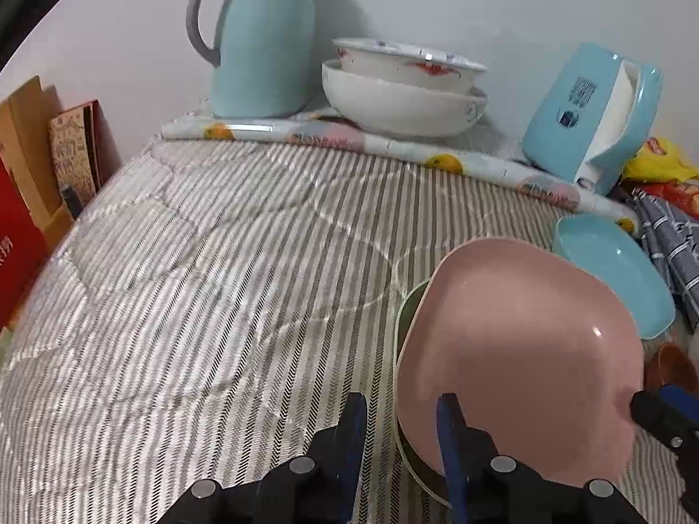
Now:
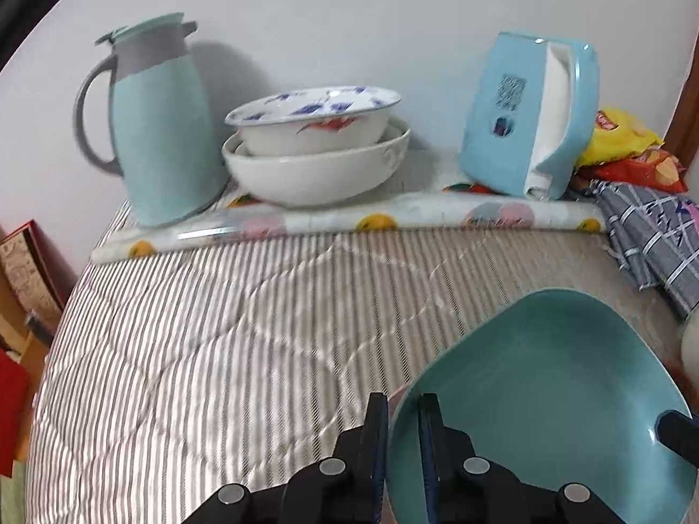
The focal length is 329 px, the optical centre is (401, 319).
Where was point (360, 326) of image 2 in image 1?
[418, 233]
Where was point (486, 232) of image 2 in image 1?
[536, 201]
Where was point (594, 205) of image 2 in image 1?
[632, 210]
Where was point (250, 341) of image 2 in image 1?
[312, 220]
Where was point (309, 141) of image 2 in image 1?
[408, 76]
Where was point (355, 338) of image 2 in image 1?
[412, 240]
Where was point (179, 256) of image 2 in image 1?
[253, 145]
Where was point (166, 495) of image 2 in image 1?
[181, 336]
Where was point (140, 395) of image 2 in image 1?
[184, 243]
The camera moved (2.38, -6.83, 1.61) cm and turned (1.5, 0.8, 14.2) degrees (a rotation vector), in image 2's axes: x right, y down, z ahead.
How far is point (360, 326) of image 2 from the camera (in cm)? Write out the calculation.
In image 1: (418, 233)
Lens distortion: small
Without the rotation = (418, 233) rotated by (-1.5, -0.8, -14.2) degrees = (393, 241)
Parallax in y = 241 − 326 = -85 px
Pixels from centre = 241 − 319 = -78 px
Depth = (focal length × move down − pixels from centre × move ahead) / parallax = (329 × (-6.83) − (-78) × 1.61) / (-85) = (-2247.07 − (-125.58)) / (-85) = -2121.49 / (-85) = 25.0 cm
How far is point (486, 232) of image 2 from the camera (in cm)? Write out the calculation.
In image 1: (536, 201)
Lens distortion: too large to triangulate
Depth by eye ≈ 32.0 cm
